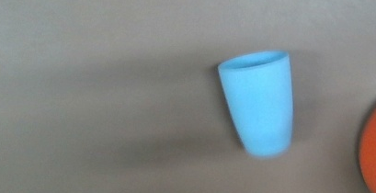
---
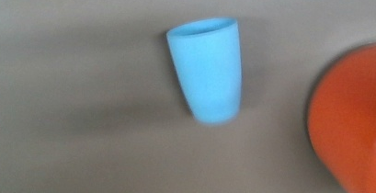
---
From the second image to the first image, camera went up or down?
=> up
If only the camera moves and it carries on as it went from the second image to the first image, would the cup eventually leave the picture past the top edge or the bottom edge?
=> the bottom edge
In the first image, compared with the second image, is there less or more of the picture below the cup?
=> less
